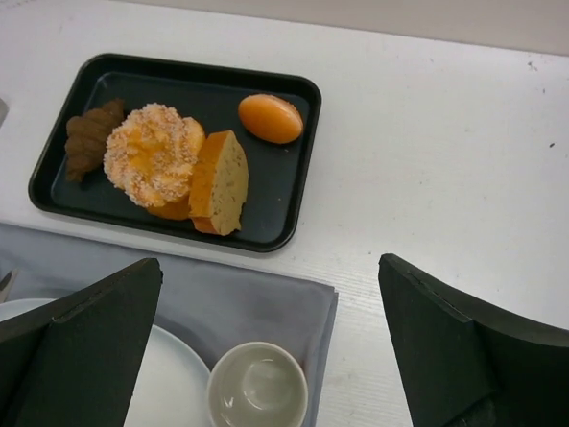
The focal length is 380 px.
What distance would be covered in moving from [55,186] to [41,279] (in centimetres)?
12.4

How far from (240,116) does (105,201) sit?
20.1 cm

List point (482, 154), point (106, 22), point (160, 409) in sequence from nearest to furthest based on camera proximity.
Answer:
1. point (160, 409)
2. point (482, 154)
3. point (106, 22)

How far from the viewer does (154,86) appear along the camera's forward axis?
533 millimetres

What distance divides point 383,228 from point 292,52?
28.2cm

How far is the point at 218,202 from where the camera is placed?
390 mm

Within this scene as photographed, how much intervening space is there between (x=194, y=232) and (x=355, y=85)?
0.287 meters

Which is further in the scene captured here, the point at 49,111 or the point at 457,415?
the point at 49,111

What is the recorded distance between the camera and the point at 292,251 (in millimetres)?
438

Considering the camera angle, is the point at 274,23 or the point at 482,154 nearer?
the point at 482,154

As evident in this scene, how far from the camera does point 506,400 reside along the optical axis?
0.063m

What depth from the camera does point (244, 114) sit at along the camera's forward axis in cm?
46.3

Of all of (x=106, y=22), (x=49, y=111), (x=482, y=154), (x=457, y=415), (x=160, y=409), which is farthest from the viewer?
(x=106, y=22)

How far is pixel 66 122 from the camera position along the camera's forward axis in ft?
1.653

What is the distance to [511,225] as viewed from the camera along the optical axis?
0.434m

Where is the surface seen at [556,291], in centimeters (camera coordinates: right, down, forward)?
(29.3, 8.4, 40.6)

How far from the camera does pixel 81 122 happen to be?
1.514 feet

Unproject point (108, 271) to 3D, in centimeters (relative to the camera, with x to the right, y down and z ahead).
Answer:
(-20.2, 6.6, 43.1)

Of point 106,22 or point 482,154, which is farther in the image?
point 106,22

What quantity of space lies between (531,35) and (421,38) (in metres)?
0.134

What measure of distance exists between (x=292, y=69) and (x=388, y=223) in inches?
9.87

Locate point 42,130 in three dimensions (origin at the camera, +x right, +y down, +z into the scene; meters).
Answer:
(-0.335, -0.116, 0.517)

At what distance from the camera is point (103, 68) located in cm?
53.7
